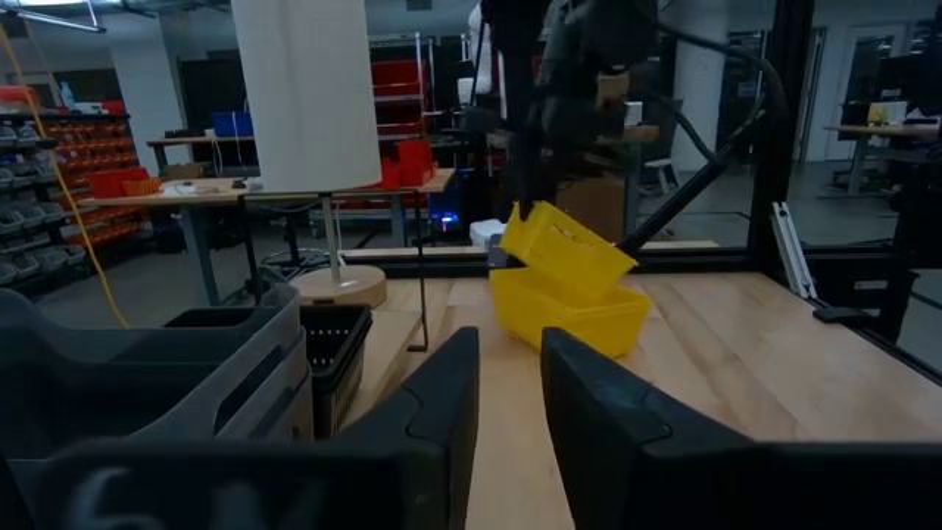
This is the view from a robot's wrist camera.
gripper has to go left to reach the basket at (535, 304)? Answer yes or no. no
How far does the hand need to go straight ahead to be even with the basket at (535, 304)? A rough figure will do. The basket at (535, 304): 38 cm.
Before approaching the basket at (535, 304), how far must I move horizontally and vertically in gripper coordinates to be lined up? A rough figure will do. The gripper should go 5 cm to the right and 16 cm down.
